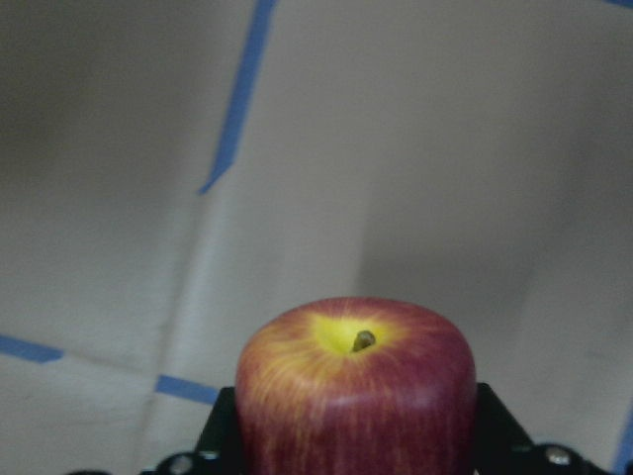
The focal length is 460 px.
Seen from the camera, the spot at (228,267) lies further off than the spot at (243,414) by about 4 in.
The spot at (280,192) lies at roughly 9 in from the camera.
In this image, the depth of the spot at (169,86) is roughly 9 in.
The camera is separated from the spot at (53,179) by 9 in.
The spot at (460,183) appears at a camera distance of 9 in.
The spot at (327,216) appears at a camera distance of 9 in.
